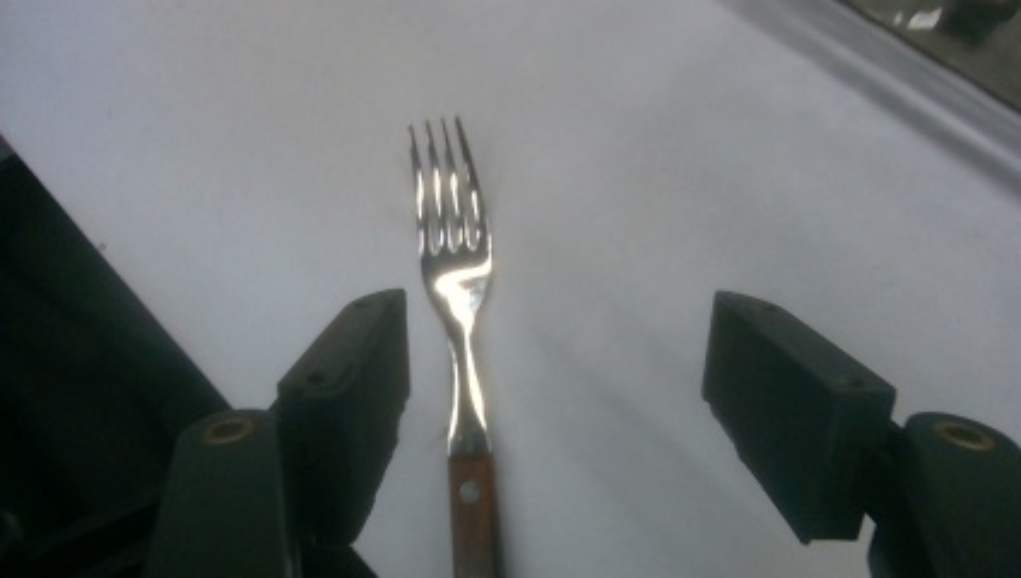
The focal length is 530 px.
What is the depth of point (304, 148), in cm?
19.4
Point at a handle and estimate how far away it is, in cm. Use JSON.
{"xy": [470, 468], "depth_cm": 15.7}
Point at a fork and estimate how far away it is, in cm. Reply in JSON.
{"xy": [456, 242], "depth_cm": 17.9}
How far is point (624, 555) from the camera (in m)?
0.15
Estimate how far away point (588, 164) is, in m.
0.18
